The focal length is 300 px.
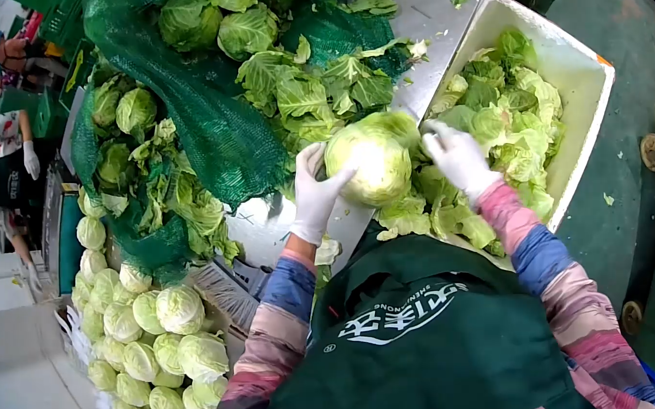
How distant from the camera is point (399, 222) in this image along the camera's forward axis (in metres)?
0.595

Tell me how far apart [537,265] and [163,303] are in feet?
2.434

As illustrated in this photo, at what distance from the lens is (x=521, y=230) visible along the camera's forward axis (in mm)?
325

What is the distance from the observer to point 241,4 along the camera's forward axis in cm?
48.6

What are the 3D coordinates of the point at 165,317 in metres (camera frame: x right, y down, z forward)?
(-0.393, 0.271, 0.595)

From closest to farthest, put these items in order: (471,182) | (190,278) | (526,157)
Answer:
(471,182) → (526,157) → (190,278)

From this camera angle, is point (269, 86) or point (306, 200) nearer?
point (306, 200)

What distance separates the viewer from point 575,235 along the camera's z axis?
3.546 feet

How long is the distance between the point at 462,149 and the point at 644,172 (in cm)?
154.0

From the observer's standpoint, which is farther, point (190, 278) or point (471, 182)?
point (190, 278)

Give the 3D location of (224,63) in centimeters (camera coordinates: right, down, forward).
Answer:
(-27.1, -34.2, 65.3)

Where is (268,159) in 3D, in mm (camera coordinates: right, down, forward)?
(-109, -81, 534)

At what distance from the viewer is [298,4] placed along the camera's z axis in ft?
1.982

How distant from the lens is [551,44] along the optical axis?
0.560 m

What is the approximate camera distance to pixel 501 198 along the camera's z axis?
13.79 inches

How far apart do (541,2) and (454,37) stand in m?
0.615

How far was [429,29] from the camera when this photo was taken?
0.516 meters

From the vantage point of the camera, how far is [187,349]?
588mm

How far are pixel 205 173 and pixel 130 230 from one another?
464 mm

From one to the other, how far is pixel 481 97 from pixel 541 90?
29.1 cm

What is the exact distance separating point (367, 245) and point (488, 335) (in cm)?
40.9

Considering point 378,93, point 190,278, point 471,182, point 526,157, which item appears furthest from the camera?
point 190,278
